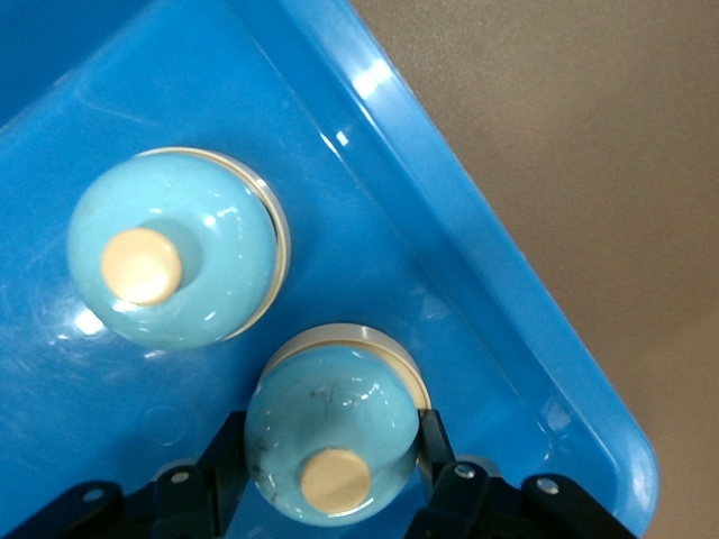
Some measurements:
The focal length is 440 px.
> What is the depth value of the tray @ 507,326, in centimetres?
13.4 centimetres.
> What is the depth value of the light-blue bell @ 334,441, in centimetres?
12.2 centimetres.
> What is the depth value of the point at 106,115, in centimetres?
13.9 centimetres.
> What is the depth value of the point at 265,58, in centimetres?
13.8 centimetres.
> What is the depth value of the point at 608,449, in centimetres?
14.1 centimetres.
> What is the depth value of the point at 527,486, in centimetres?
10.5 centimetres.
